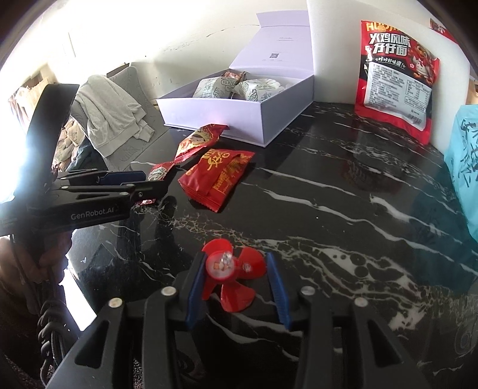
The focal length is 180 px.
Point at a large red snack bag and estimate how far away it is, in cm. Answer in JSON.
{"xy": [208, 182], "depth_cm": 16.7}
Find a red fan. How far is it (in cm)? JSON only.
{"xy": [224, 268], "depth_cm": 10.3}
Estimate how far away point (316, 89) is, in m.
0.276
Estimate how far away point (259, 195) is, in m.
0.170
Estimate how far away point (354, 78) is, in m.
0.226
